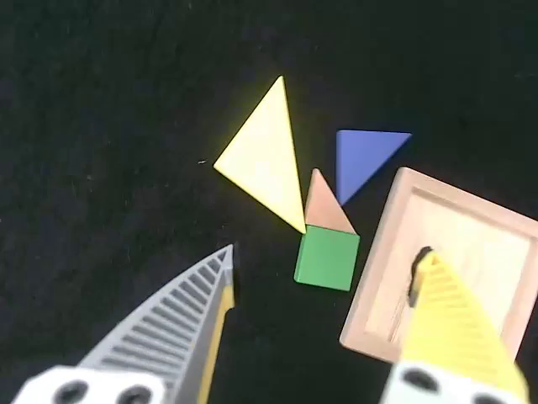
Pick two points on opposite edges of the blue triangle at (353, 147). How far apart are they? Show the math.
Actual size ≈ 3.4 cm
Endpoints: (337, 131), (376, 170)
Size in the image = √((376 - 337)² + (170 - 131)²) = 55 px
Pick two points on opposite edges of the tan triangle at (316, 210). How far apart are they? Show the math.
Actual size ≈ 2.3 cm
Endpoints: (305, 217), (336, 199)
Size in the image = √((336 - 305)² + (217 - 199)²) = 36 px
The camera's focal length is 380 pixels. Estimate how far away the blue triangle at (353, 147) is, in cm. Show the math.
Distance = focal length × actual size / size in the image = 380 × 3.4 / 55 = 23.5 cm
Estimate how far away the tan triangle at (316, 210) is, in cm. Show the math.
Distance = focal length × actual size / size in the image = 380 × 2.3 / 36 = 24.3 cm
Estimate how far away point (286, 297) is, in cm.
23.8
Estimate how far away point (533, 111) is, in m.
0.261
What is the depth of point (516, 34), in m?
0.261
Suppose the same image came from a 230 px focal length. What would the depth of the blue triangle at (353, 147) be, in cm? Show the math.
Distance = focal length × actual size / size in the image = 230 × 3.4 / 55 = 14.2 cm
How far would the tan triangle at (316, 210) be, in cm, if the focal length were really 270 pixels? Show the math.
Distance = focal length × actual size / size in the image = 270 × 2.3 / 36 = 17.2 cm
